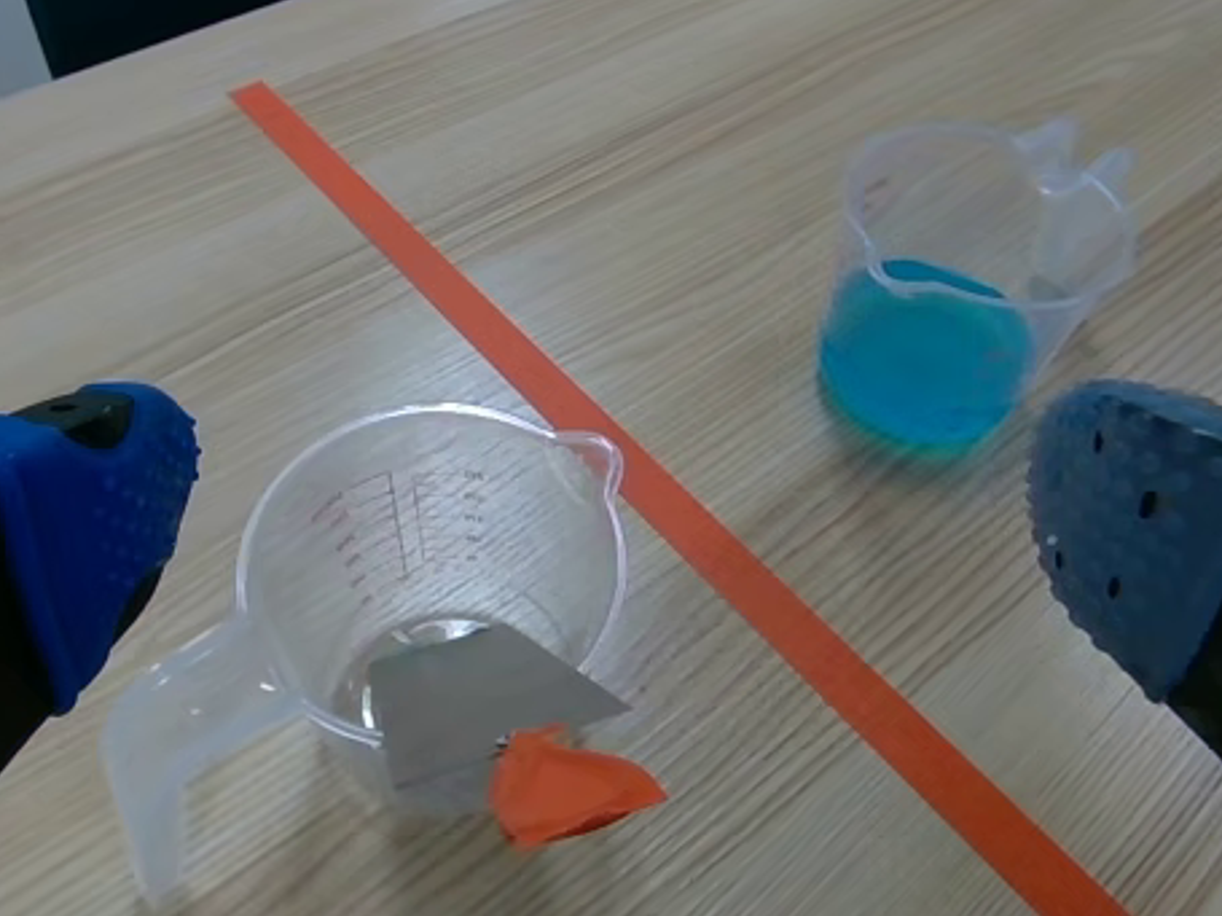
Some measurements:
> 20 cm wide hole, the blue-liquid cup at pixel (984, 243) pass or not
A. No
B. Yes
B. Yes
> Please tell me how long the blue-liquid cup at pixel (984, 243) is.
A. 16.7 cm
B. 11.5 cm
B. 11.5 cm
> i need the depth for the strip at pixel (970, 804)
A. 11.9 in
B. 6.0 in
A. 11.9 in
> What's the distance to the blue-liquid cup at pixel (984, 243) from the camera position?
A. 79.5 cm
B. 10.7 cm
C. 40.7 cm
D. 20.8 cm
C. 40.7 cm
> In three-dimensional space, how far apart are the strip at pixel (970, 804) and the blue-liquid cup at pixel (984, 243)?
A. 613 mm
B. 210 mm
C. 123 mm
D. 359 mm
B. 210 mm
